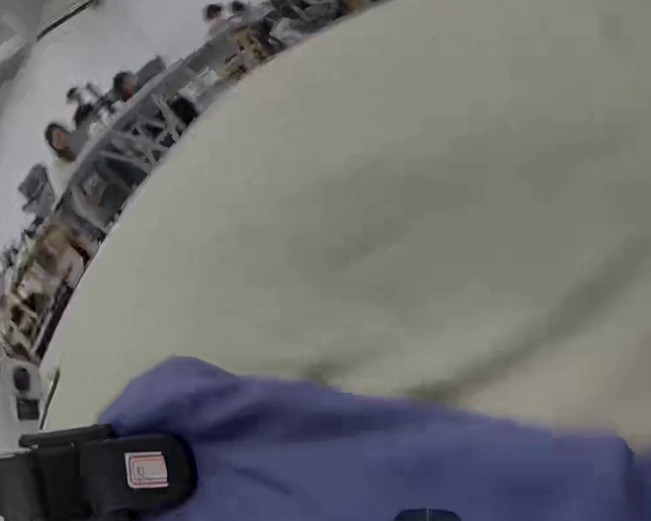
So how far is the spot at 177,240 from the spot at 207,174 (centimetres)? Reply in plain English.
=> The 3D distance between the spot at 177,240 and the spot at 207,174 comes to 17.7 cm.
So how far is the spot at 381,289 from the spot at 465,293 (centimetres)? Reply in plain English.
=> The 3D distance between the spot at 381,289 and the spot at 465,293 comes to 5.5 cm.
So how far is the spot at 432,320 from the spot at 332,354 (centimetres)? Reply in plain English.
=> The 3D distance between the spot at 432,320 and the spot at 332,354 comes to 6.4 cm.
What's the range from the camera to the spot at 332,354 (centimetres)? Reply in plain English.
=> The spot at 332,354 has a depth from the camera of 21.8 cm.
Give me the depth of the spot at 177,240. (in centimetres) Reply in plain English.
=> Measured from the camera, the spot at 177,240 is 52.8 cm away.
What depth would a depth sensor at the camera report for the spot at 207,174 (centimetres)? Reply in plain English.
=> The camera's distance to the spot at 207,174 comes out to 65.6 cm.
